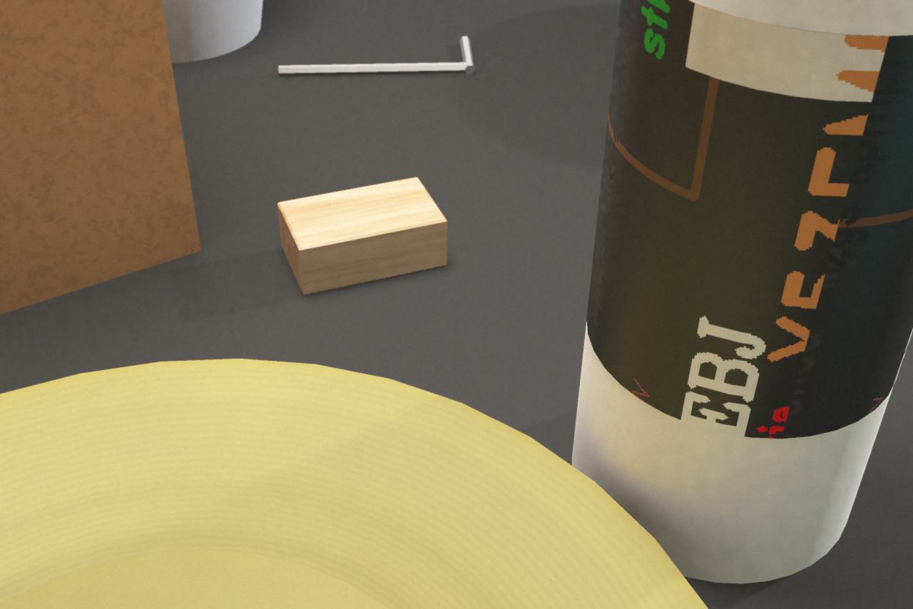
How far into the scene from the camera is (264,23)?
43.2cm

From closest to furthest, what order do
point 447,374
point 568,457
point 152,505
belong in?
point 152,505 → point 568,457 → point 447,374

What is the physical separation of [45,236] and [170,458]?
0.084 metres

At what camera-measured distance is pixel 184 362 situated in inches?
9.43

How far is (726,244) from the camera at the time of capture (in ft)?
0.559

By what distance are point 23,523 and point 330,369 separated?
0.226 feet

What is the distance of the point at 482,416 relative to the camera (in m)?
0.227

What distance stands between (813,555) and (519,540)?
60 millimetres

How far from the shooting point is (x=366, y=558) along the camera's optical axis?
0.695ft

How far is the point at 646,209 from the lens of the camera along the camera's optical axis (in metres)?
0.178

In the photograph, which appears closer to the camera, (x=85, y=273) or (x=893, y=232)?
(x=893, y=232)

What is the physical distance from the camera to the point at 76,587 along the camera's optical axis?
208mm

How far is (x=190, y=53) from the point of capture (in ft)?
1.314

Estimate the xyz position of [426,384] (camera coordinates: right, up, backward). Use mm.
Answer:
(-7, -19, -262)

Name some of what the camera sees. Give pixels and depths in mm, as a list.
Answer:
- block (362, 234): 285 mm

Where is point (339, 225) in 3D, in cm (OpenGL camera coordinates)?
(-3.1, 2.1, -28.8)

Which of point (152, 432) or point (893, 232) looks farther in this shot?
point (152, 432)

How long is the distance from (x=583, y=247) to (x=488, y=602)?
0.133 meters
